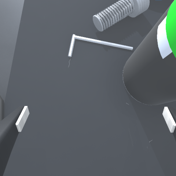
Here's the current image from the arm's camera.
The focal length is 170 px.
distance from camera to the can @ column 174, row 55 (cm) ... 10
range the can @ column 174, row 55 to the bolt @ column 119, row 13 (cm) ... 12
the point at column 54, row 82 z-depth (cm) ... 19
